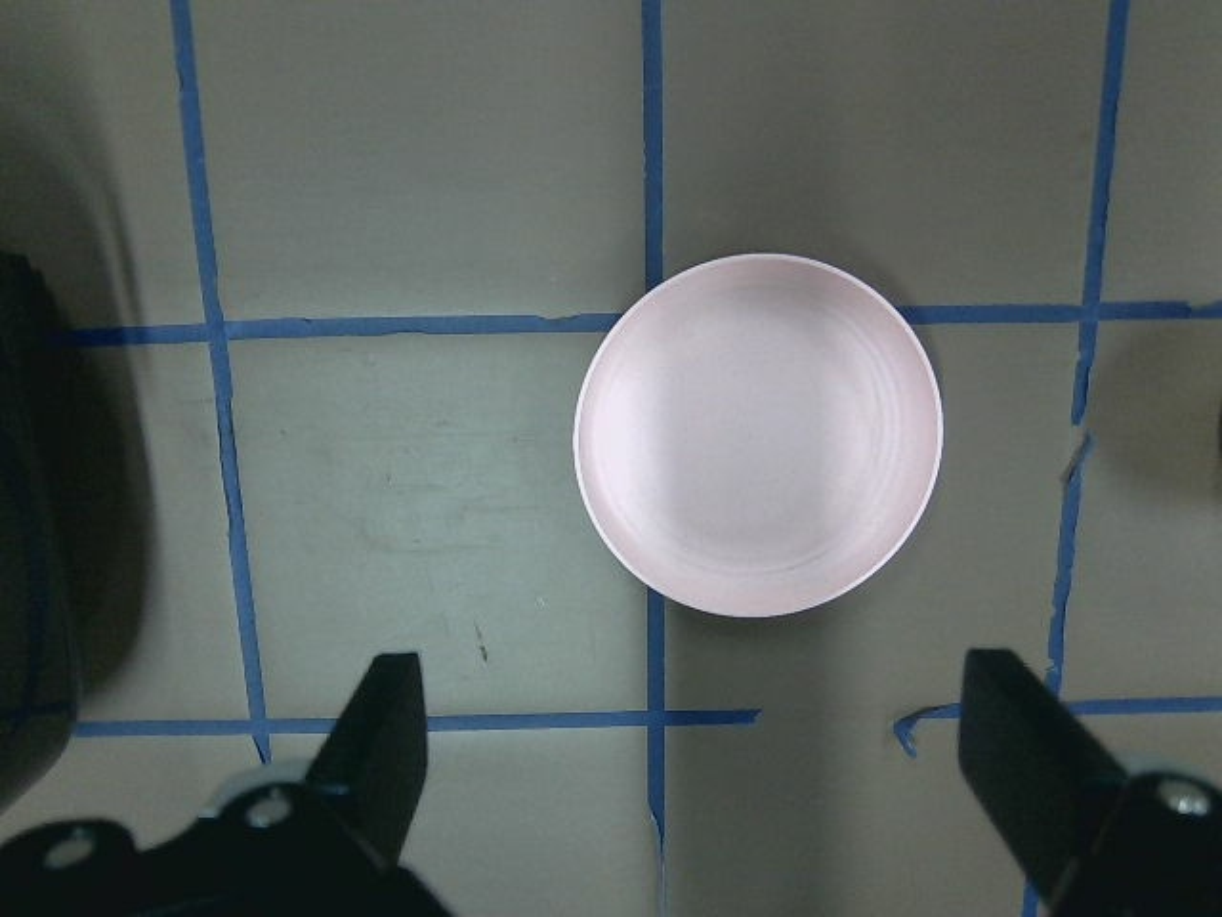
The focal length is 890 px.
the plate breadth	19.4 cm.
